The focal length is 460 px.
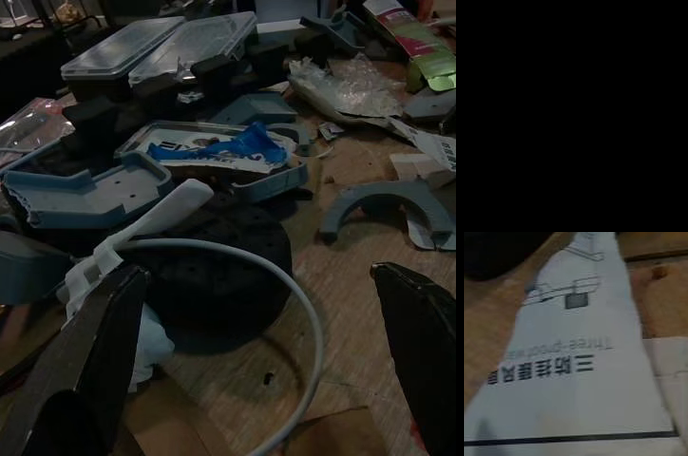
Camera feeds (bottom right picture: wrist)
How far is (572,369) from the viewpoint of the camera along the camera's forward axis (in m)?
0.142

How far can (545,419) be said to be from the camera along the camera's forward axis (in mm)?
142

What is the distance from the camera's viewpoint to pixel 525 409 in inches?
5.74

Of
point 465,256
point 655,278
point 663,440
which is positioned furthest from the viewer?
point 465,256

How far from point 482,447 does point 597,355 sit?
4.9 cm

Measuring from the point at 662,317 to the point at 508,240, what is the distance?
0.096m

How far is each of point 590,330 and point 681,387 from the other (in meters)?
0.032

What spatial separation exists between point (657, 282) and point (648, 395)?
0.061 metres

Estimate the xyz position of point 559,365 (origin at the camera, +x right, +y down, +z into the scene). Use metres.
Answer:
(-0.005, 0.006, 0.143)

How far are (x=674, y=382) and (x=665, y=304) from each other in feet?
0.125

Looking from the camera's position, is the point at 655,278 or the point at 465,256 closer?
the point at 655,278

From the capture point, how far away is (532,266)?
0.233 meters

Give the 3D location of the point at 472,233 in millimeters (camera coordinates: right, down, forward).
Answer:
(-49, -53, 218)

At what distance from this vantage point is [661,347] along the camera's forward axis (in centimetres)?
15.3

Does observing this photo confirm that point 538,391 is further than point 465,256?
No

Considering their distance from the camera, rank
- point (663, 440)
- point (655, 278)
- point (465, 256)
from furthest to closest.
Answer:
point (465, 256), point (655, 278), point (663, 440)

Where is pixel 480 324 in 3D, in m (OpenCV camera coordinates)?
(-0.046, -0.009, 0.219)

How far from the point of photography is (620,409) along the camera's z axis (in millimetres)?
136

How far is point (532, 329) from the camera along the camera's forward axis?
151 millimetres

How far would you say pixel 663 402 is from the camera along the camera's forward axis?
13.9 cm

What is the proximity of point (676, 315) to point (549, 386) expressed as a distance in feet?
0.179

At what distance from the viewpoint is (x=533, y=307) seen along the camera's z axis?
0.152 meters
